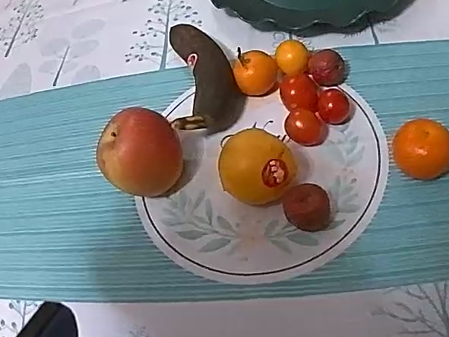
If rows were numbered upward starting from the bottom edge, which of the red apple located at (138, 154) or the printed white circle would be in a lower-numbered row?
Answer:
the printed white circle
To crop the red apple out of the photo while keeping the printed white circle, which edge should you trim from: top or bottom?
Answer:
top
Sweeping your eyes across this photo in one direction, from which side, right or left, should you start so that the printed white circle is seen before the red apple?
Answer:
right
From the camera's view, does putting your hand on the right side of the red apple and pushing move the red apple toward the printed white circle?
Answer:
no
